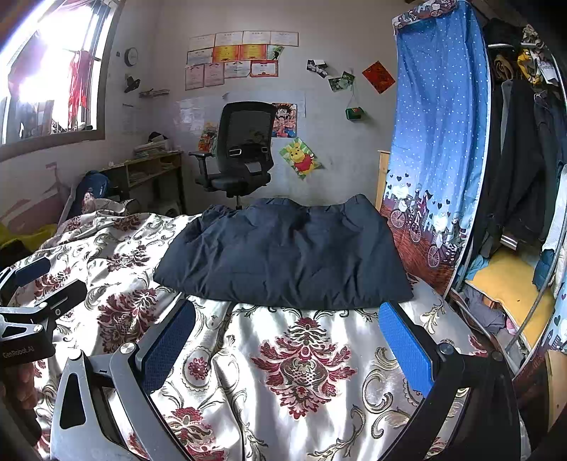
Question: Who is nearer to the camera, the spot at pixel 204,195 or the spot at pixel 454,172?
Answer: The spot at pixel 454,172.

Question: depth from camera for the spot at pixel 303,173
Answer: 2.24 metres.

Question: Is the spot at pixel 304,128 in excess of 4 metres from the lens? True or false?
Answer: False.

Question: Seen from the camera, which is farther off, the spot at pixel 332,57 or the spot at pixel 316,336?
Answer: The spot at pixel 332,57.

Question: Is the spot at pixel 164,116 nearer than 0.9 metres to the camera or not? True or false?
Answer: False.

